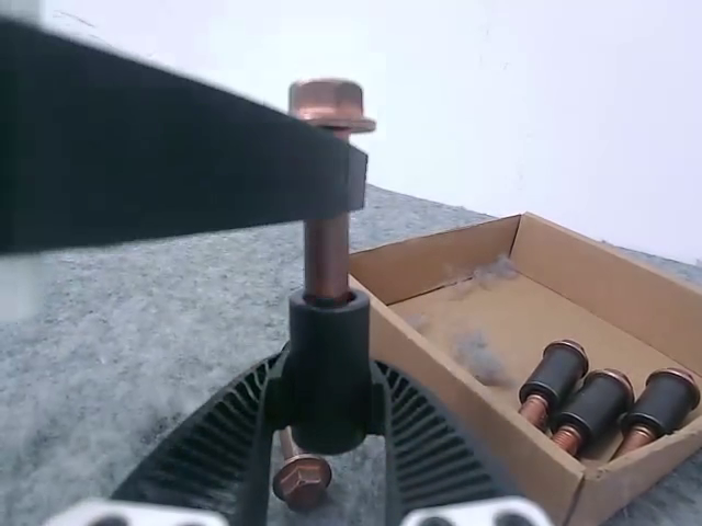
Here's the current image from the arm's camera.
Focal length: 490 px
Query: Can you measure the sleeve @ (328, 329) to the surface at (27, 409)?
Result: Just about 17.1 centimeters.
Query: Quick check: how far is the surface at (449, 55) from the surface at (234, 473)?
Result: Estimated: 40.6 centimeters.
Query: Determine the additional camera distance of the surface at (386, 382) over the surface at (432, 467).
Result: The gap is 2.7 centimeters.
Query: Which is the closer of the two, the sleeve @ (328, 329) or the surface at (200, 461)?
Result: The nearer one is the surface at (200, 461).
Query: Need to know if the surface at (234, 473) is further from the camera than the surface at (449, 55).
Result: No.
Query: quick q: the surface at (426, 431) under 5.3 centimeters from the cam?
Result: No.
